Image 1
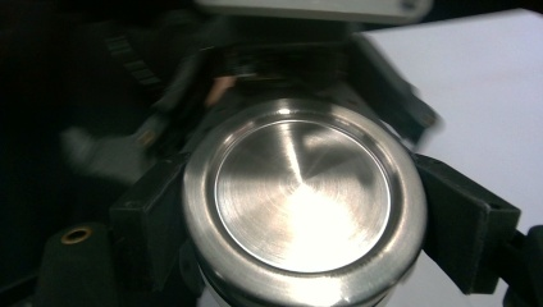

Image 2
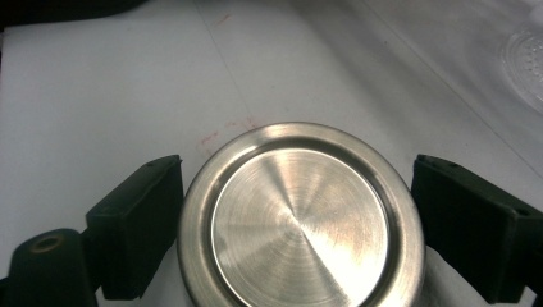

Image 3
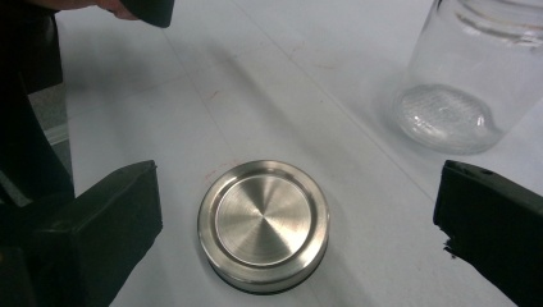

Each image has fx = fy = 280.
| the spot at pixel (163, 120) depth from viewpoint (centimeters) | 22.3 |
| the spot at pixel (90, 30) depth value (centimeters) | 30.9 |
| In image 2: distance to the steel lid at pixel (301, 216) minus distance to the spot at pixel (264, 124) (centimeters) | -3.8 |
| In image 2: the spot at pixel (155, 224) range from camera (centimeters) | 7.1 |
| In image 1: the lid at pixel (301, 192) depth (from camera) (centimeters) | 7.7 |
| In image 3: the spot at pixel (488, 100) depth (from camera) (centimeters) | 16.3 |
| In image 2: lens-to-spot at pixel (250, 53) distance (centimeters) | 14.4 |
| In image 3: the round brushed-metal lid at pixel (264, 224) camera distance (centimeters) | 14.8 |
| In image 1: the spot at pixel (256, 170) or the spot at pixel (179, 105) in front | spot at pixel (256, 170) |
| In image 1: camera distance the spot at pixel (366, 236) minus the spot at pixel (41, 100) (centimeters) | -21.4 |
